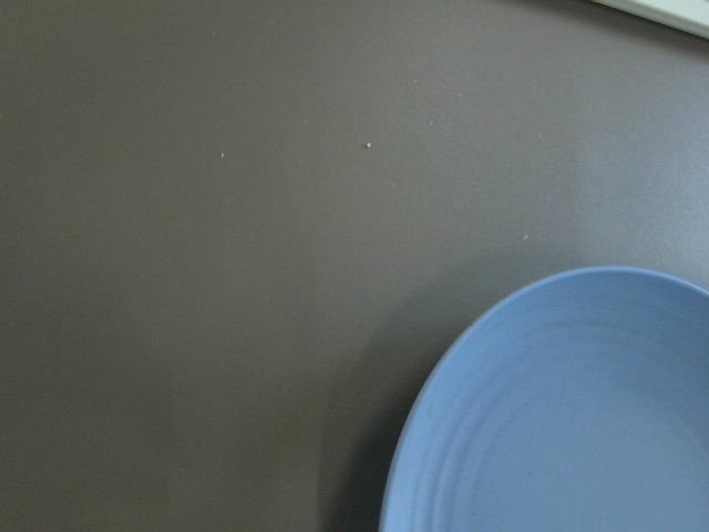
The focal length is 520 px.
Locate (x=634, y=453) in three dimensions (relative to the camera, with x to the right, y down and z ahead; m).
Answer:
(0.124, 0.082, 0.229)

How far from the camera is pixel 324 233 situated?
22.2 cm

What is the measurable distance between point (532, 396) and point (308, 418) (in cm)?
9.7

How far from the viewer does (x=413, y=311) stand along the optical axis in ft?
0.734

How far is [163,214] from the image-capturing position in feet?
0.677

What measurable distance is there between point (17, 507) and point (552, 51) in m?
0.318

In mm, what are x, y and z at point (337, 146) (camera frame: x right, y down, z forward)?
(-8, -56, 234)

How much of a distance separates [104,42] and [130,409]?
153mm

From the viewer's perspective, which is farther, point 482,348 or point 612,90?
point 612,90

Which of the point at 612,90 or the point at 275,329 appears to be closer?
the point at 275,329

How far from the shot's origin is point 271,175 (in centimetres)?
22.3

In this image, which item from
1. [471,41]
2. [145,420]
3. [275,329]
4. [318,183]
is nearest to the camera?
[145,420]

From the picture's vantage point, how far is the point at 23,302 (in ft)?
0.608

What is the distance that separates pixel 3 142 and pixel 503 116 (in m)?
0.223

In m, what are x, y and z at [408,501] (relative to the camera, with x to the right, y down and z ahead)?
(0.019, 0.085, 0.189)

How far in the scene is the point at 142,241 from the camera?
0.202 metres

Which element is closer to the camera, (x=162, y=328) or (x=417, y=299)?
(x=162, y=328)

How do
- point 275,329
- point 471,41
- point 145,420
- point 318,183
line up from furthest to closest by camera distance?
point 471,41 > point 318,183 > point 275,329 > point 145,420

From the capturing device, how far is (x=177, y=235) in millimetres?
206

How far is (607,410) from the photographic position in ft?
0.757

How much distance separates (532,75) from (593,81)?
0.127 ft

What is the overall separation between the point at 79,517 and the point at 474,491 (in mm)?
145

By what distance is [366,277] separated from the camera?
222 millimetres
